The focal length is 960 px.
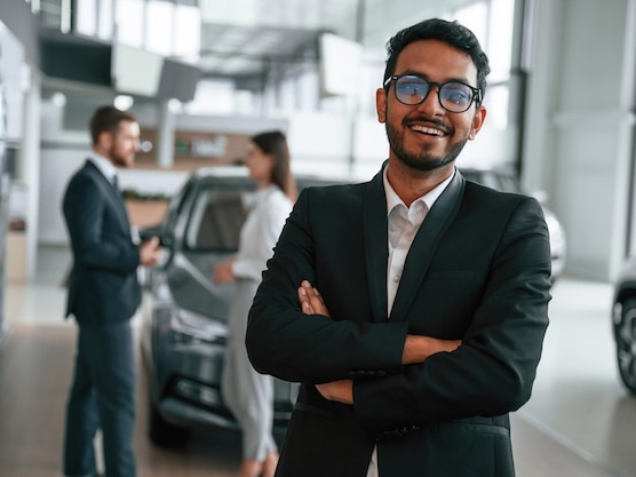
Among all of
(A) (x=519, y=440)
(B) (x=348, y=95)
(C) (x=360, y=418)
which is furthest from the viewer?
(B) (x=348, y=95)

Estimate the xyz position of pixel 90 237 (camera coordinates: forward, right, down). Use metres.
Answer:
(3.91, -0.92, 0.00)

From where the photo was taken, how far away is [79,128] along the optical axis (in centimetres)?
1821

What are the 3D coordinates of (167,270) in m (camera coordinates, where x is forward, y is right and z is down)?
(5.30, -0.83, 0.18)

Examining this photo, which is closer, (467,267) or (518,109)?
(467,267)

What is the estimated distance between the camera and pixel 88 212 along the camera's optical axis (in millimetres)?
3932

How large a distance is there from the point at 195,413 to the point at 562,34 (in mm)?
15755

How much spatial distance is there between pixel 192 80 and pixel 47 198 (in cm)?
441

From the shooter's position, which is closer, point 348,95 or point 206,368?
point 206,368

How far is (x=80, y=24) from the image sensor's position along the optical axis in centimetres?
1275

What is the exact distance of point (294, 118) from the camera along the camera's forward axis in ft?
61.6

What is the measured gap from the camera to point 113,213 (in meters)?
4.05

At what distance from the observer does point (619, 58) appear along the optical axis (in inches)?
625

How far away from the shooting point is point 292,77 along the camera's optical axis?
1930cm

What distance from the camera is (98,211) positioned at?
396cm

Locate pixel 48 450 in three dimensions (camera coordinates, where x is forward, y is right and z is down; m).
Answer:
(5.03, -1.41, 1.10)

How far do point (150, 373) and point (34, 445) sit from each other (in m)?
0.74

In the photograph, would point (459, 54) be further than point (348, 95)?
No

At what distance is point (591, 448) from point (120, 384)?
2.87m

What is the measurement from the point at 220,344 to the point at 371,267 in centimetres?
297

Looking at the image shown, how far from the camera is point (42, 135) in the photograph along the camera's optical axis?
18072mm

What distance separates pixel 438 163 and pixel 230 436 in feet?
12.7

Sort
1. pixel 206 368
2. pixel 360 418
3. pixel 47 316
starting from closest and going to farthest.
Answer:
pixel 360 418 < pixel 206 368 < pixel 47 316
